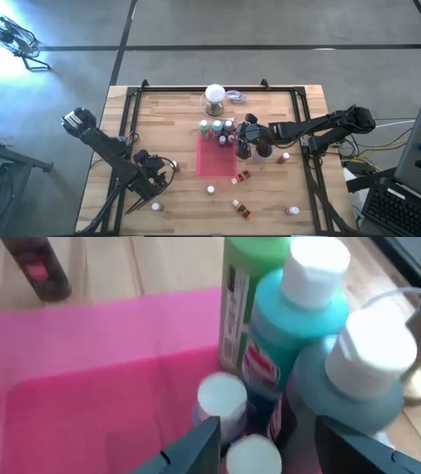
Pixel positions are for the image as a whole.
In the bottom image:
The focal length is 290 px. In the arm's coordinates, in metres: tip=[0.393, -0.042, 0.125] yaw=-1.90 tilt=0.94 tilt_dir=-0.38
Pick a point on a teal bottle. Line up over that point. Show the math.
Teal bottle: pixel (280, 323)
Where the gripper would land: (264, 458)
Error right in the picture: about 0.004 m
Error up in the picture: about 0.055 m
Picture right, in the arm's axes = (cos(yaw), sin(yaw)) = (cos(-1.90), sin(-1.90)) = (-0.323, -0.946)
Picture up, in the arm's axes = (-sin(yaw), cos(yaw)) = (0.946, -0.323)
Move = error right * picture right + error up * picture up = 0.004 * (-0.323, -0.946) + 0.055 * (0.946, -0.323) = (0.051, -0.022) m
Goal = tip + move = (0.393, -0.042) + (0.051, -0.022) = (0.444, -0.064) m
Distance to move = sqrt(0.051^2 + (-0.022)^2) = 0.056 m
Lined up before moving (within 0.02 m)? 0.056 >= 0.02, so no
